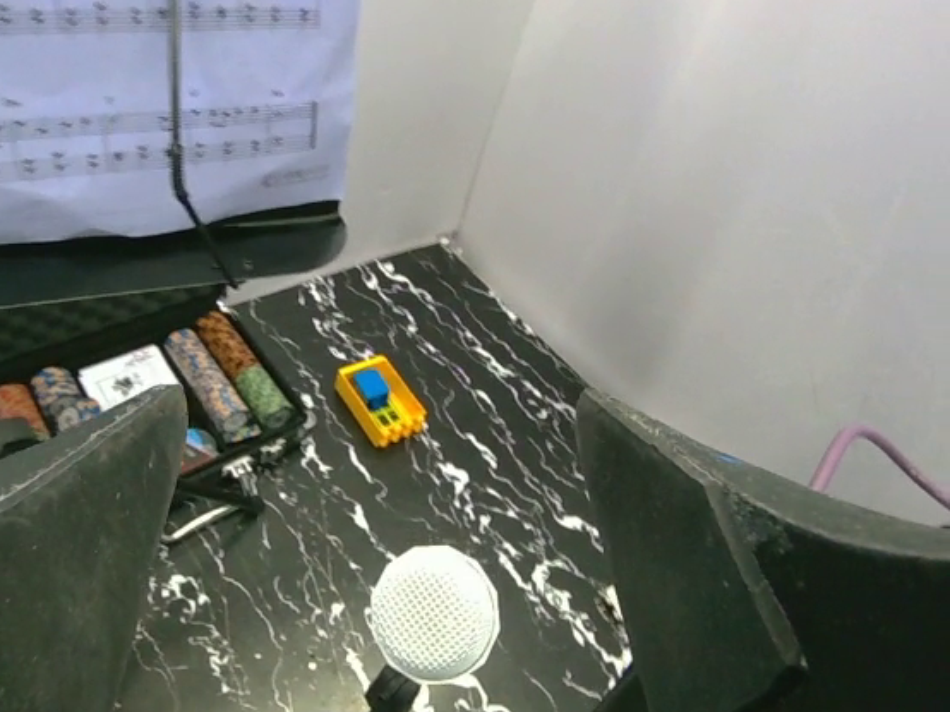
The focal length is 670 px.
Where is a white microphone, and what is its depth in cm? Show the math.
Pixel: (432, 597)
Edge pixels: (371, 615), (498, 615)
Span in the image = 498 − 371 = 127 px
Actual span ≈ 4.6 cm
Depth = focal length × actual span ÷ span in the image = 670 × 4.6 ÷ 127 = 24.3 cm
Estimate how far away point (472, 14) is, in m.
0.81
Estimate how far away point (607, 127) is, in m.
0.81
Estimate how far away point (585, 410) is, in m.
0.14
